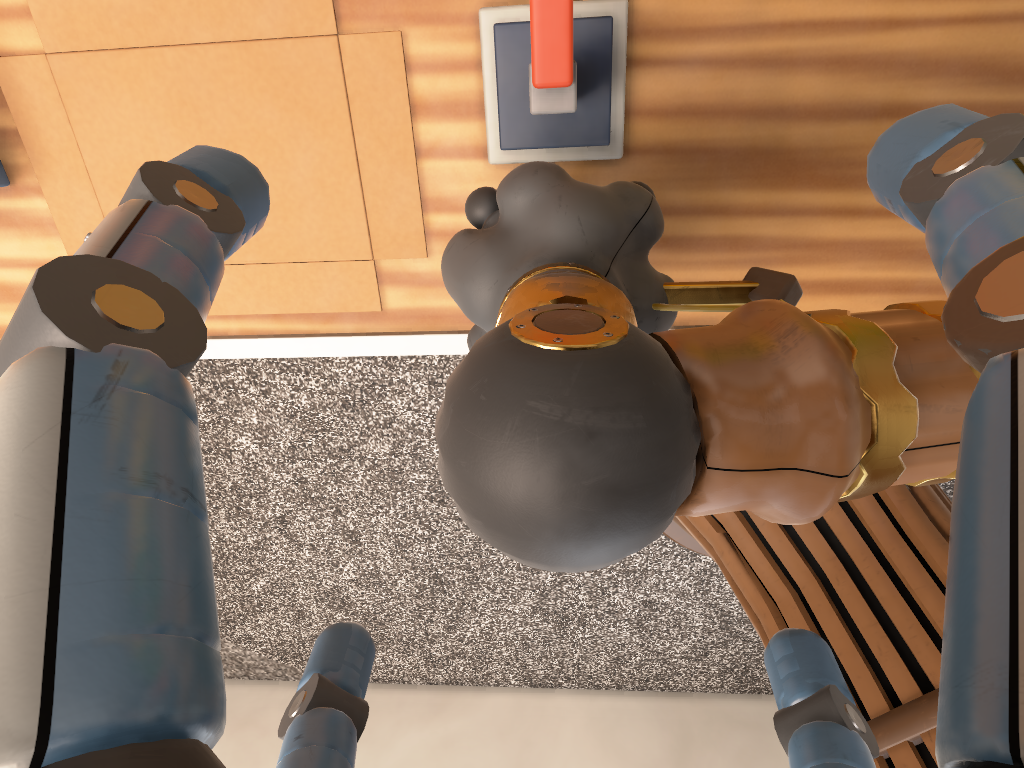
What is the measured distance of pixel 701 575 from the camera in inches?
68.91

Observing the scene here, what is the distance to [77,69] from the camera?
0.43 meters

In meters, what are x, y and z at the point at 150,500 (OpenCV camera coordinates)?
(-0.039, 0.012, 0.062)

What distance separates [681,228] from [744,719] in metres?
1.99

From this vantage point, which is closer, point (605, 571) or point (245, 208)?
point (245, 208)

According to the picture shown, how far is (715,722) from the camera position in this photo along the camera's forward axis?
74.68 inches

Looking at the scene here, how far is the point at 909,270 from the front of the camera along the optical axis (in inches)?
18.07

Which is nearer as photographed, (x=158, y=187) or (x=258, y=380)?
(x=158, y=187)

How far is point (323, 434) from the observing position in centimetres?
160.9

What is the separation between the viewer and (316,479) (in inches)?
66.22

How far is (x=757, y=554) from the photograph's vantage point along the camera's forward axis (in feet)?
3.41

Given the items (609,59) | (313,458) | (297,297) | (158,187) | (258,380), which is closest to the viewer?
(158,187)

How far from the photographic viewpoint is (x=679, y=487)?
16.2 centimetres

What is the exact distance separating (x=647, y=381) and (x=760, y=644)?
2050mm

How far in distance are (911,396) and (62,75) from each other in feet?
1.86

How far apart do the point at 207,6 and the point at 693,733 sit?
216.1 centimetres

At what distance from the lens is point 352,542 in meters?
1.78

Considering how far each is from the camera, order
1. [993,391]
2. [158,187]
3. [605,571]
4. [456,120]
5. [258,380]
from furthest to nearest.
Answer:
[605,571], [258,380], [456,120], [158,187], [993,391]

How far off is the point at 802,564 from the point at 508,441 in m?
1.00

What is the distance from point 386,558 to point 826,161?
166.5cm

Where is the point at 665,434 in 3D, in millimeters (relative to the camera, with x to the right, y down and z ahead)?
(40, 13, 153)

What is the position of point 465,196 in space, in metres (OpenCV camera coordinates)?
(-0.036, -0.146, 0.456)

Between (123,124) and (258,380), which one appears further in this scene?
(258,380)
